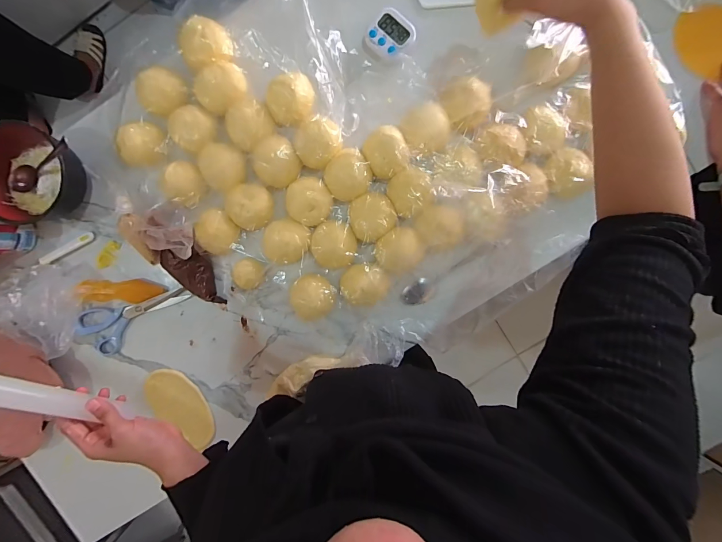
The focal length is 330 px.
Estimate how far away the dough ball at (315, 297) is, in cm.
51.6
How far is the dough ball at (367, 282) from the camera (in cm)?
49.8
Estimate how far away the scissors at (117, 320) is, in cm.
54.5
